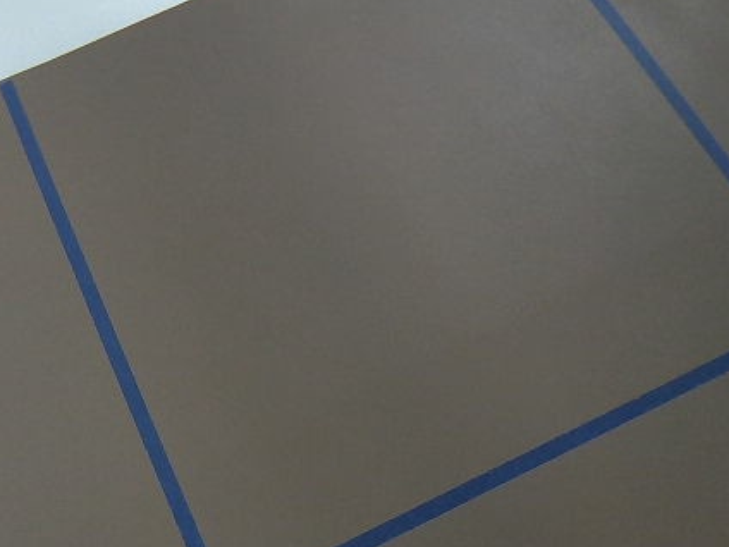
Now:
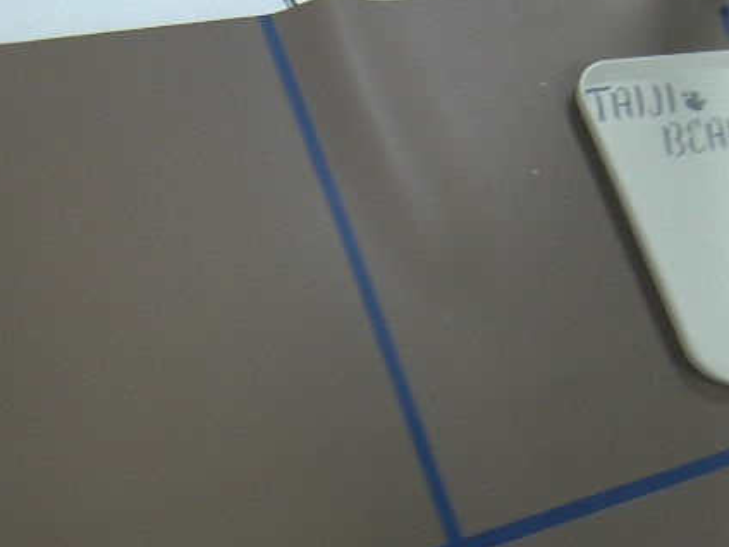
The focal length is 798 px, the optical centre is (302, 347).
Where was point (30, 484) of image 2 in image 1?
[424, 323]
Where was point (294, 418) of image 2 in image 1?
[639, 222]
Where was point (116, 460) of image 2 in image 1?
[489, 290]
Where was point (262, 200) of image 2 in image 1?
[550, 35]
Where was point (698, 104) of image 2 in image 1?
out of view
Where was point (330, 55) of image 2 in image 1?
out of view
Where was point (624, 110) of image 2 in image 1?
out of view
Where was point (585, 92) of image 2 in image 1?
out of view
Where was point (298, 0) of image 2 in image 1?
out of view
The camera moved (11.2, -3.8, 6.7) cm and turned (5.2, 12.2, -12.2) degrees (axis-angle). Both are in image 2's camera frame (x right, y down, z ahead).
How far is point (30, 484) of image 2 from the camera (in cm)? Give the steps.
In image 1: (424, 323)
Lens distortion: small
With the camera's turn undone = (424, 323) rotated by (-5.2, -12.2, 12.2) degrees = (249, 403)
Disparity in x = 249 - 30 = 219 px
Pixels from centre = 249 - 302 = -53 px
Depth = (focal length * move right - pixels from centre * move ahead) / disparity = (798 * 11.2 - (-53) * 6.7) / 219 = (8937.6 - (-355.1)) / 219 = 9292.7 / 219 = 42.4 cm
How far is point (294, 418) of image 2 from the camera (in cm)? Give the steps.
In image 1: (639, 222)
Lens distortion: small
With the camera's turn undone = (639, 222) rotated by (-5.2, -12.2, 12.2) degrees = (462, 352)
Disparity in x = 462 - 294 = 168 px
Pixels from centre = 462 - 302 = 160 px
Depth = (focal length * move right - pixels from centre * move ahead) / disparity = (798 * 11.2 - 160 * 6.7) / 168 = (8937.6 - 1072) / 168 = 7865.6 / 168 = 46.8 cm
